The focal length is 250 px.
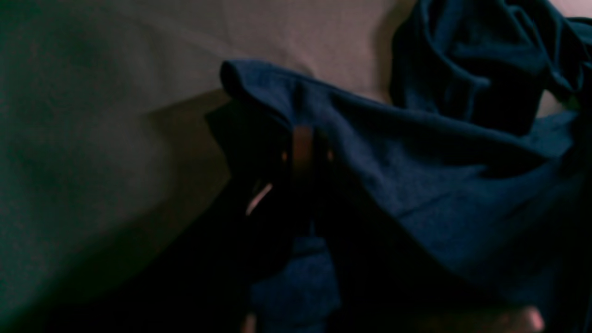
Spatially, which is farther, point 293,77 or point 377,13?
point 377,13

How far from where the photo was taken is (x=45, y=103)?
98mm

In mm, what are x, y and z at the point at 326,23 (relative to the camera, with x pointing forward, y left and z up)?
(145, -15, 84)

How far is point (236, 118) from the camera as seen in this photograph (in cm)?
11.6

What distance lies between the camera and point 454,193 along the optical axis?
13.7 centimetres

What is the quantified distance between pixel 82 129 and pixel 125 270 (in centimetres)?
5.9

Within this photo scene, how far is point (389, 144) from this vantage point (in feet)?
0.431

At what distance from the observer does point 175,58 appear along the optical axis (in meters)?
0.116

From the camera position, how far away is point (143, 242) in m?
0.100

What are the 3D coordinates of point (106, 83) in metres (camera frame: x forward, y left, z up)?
(0.106, 0.083, 0.036)

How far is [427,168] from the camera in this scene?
0.136 m

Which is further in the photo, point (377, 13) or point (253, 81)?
point (377, 13)

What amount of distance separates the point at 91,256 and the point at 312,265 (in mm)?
86

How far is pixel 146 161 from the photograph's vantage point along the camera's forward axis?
105 millimetres

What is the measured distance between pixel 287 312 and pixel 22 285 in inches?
3.78

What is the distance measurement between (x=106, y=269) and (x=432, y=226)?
0.478 ft

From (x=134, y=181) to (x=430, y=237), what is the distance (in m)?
0.139

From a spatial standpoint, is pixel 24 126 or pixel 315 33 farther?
pixel 315 33

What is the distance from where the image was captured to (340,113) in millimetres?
125

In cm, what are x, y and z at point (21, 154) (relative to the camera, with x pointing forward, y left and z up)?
(9.3, 10.6, 0.6)

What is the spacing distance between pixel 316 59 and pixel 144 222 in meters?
0.115
